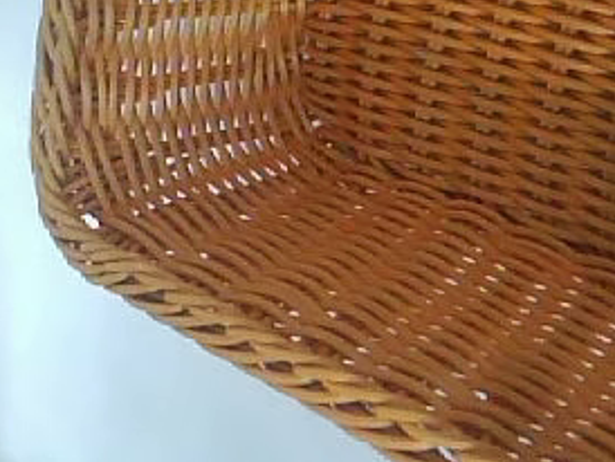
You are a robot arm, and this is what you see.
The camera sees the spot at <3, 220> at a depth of 52 centimetres.
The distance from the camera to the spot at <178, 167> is 35 centimetres.
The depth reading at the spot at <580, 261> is 30 centimetres.
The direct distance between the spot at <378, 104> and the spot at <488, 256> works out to 6 centimetres.
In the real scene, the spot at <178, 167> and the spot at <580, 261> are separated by 13 centimetres, point to point.
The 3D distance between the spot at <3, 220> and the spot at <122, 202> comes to 19 centimetres.
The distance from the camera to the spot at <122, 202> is 34 centimetres.
